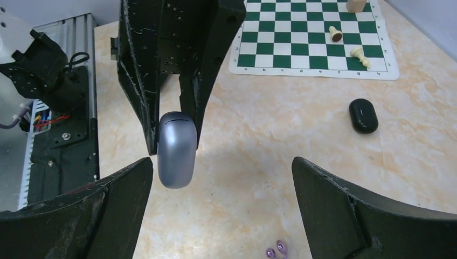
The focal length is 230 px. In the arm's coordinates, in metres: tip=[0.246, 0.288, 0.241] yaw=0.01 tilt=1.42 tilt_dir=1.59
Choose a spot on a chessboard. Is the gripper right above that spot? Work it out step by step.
Chessboard: at (302, 44)
Where the gripper would land: (233, 225)
Gap right in the picture ≈ 0.154 m
Gap up in the picture ≈ 0.365 m
Picture right, in the arm's axes = (cos(yaw), sin(yaw)) = (cos(0.01), sin(0.01)) = (1.000, 0.010)
Picture up, in the arm's axes = (-sin(yaw), cos(yaw)) = (-0.010, 1.000)
Move = gap right × picture right + gap up × picture up = 0.154 × (1.000, 0.010) + 0.365 × (-0.010, 1.000) = (0.150, 0.367) m
Goal = tip + move = (0.246, 0.288) + (0.150, 0.367) = (0.396, 0.655) m
Distance to move = √(0.150² + 0.367²) = 0.396 m
Lined up (within 0.02 m)? 0.396 ≥ 0.02, so no
